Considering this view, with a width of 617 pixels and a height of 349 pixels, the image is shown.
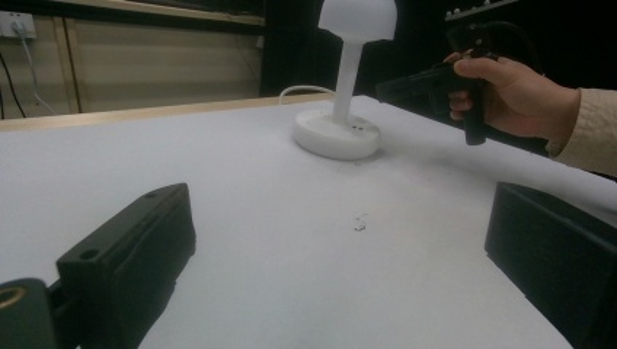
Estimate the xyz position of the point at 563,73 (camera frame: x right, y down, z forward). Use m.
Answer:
(0.458, -0.182, 0.563)

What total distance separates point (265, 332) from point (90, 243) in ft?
0.430

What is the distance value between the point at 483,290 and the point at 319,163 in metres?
0.208

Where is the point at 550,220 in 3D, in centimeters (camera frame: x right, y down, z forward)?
(5.3, 1.0, 6.9)

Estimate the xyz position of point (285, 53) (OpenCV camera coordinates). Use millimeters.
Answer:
(-106, -568, 1471)

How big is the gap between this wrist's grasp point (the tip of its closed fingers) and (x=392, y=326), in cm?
11.6

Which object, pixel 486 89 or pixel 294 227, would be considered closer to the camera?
pixel 294 227

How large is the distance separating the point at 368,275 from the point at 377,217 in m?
0.078

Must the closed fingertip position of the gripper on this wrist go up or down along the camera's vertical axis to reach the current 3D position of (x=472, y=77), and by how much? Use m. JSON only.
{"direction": "up", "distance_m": 0.114}

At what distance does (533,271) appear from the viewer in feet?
0.239

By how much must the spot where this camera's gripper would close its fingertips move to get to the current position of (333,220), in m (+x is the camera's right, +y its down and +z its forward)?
(0.012, 0.032, 0.159)

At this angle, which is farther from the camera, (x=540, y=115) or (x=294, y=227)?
(x=540, y=115)

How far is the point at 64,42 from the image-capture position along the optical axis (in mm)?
1166

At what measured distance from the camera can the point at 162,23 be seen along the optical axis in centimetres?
132.1

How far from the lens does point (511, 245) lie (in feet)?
0.261

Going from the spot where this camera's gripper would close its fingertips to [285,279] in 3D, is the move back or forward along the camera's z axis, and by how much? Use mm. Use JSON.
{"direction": "forward", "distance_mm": 91}

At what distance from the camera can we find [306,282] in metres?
0.205

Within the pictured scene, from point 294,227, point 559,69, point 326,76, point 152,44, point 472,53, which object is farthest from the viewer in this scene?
point 152,44

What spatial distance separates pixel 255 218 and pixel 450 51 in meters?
0.613

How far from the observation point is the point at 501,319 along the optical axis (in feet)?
0.666

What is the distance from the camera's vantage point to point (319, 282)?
0.680ft

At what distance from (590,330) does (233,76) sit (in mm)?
1866

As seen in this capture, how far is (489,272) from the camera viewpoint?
0.793 ft

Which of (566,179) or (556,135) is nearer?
(556,135)

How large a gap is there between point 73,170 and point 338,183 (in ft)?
0.804

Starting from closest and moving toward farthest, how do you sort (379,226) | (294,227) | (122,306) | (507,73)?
(122,306) < (294,227) < (379,226) < (507,73)

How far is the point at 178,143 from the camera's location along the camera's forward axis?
14.09 inches
